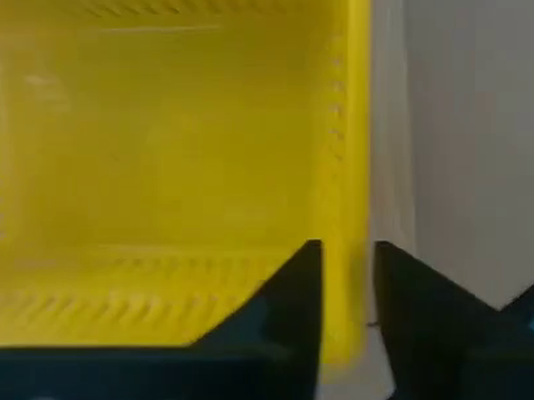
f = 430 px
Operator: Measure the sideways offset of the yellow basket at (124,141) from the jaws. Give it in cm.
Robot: Left: 9.4 centimetres.
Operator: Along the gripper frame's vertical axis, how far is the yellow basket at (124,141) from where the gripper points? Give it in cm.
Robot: Up: 0.9 centimetres.
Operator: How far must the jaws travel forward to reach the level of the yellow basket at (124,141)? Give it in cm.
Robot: 8.8 centimetres.
